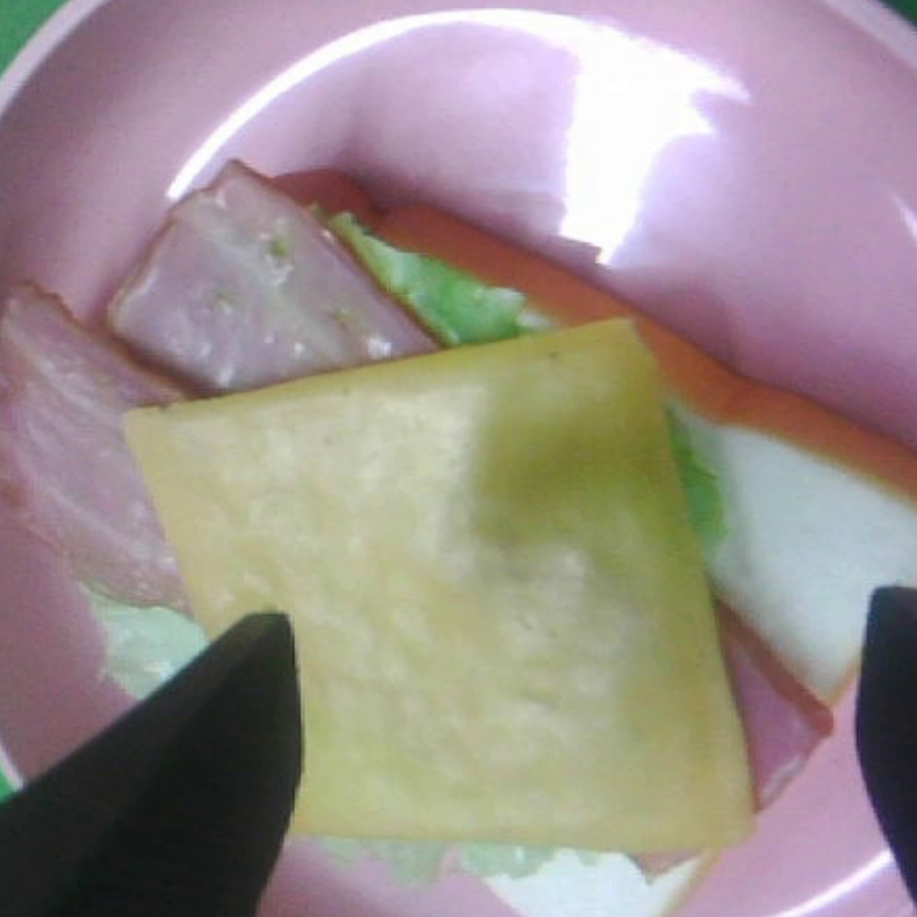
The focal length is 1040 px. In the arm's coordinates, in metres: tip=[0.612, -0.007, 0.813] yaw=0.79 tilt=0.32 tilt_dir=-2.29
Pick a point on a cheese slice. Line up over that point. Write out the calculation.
Cheese slice: at (462, 516)
Spot straight below the gripper: (630, 545)
Offset right in the image ≈ -0.025 m
Offset up in the image ≈ 0.002 m
Image right, in the arm's axes = (cos(yaw), sin(yaw)) = (cos(0.79), sin(0.79)) = (0.704, 0.710)
Image up, in the arm's axes = (-sin(yaw), cos(yaw)) = (-0.710, 0.704)
Move = offset right × image right + offset up × image up = -0.025 × (0.704, 0.710) + 0.002 × (-0.710, 0.704) = (-0.019, -0.016) m
New position = tip + move = (0.612, -0.007) + (-0.019, -0.016) = (0.593, -0.023) m
Distance to move = √((-0.019)² + (-0.016)²) = 0.025 m
Lined up to begin with (within 0.02 m)? 0.025 ≥ 0.02, so no
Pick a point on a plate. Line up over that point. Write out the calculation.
Plate: at (702, 124)
Spot straight below the gripper: (630, 545)
Offset right in the image ≈ 0.001 m
Offset up in the image ≈ 0.056 m
Image right, in the arm's axes = (cos(yaw), sin(yaw)) = (cos(0.79), sin(0.79)) = (0.704, 0.710)
Image up, in the arm's axes = (-sin(yaw), cos(yaw)) = (-0.710, 0.704)
Move = offset right × image right + offset up × image up = 0.001 × (0.704, 0.710) + 0.056 × (-0.710, 0.704) = (-0.039, 0.040) m
New position = tip + move = (0.612, -0.007) + (-0.039, 0.040) = (0.573, 0.033) m
Distance to move = √((-0.039)² + 0.040²) = 0.056 m
Lined up to begin with (within 0.02 m)? 0.056 ≥ 0.02, so no
